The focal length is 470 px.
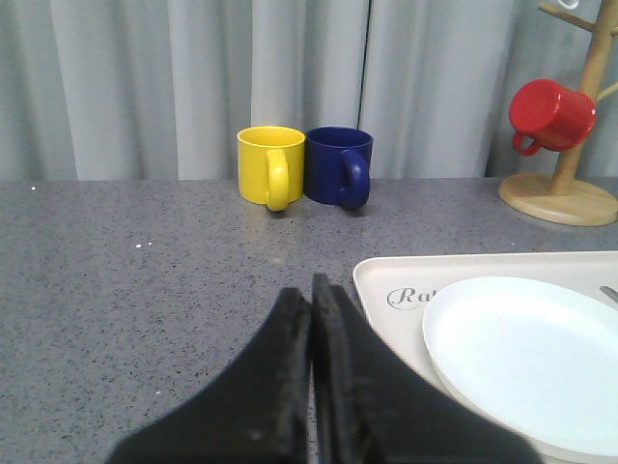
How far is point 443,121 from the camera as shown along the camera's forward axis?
0.683 m

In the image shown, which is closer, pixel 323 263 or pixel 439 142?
pixel 323 263

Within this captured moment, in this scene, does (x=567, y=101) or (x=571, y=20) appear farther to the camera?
(x=571, y=20)

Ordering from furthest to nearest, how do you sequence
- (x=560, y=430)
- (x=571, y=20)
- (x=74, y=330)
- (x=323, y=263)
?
(x=571, y=20) → (x=323, y=263) → (x=74, y=330) → (x=560, y=430)

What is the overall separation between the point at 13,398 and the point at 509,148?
68.6 centimetres

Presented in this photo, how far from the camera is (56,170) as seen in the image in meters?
0.687

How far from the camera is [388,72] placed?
635 millimetres

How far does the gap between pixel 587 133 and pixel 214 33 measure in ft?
1.535

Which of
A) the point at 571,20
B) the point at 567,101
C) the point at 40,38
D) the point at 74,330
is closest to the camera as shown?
the point at 74,330

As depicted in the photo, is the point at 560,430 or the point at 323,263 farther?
the point at 323,263

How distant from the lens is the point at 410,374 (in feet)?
0.254

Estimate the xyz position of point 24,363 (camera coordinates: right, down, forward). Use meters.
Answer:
(-0.212, 0.114, 0.355)

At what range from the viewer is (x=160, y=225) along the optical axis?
55.4 centimetres

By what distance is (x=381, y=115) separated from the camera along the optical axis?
663mm

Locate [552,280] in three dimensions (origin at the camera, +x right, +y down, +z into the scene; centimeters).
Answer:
(24.2, 7.0, 47.6)

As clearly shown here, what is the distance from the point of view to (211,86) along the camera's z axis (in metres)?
0.632

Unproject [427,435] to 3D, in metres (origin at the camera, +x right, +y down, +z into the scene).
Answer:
(0.015, 0.029, 0.061)

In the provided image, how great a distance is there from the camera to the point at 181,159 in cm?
66.8

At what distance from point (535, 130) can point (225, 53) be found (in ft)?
1.301

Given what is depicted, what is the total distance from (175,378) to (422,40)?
1.687 ft

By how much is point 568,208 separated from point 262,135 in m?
0.408

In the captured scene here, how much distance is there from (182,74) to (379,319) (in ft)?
1.328

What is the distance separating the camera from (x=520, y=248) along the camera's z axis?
21.01 inches
